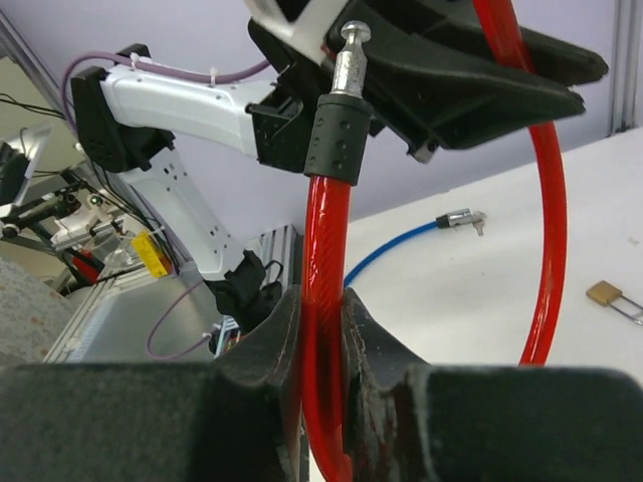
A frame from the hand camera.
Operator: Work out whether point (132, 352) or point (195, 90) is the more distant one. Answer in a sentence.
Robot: Point (132, 352) is further.
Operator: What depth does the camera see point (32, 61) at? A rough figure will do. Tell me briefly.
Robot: Roughly 0.70 m from the viewpoint.
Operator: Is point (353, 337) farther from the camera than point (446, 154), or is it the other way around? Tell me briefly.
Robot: Point (446, 154), I'd say.
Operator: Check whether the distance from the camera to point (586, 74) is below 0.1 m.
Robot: no
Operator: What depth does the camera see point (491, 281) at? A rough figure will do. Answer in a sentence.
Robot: The camera is 0.59 m from point (491, 281).
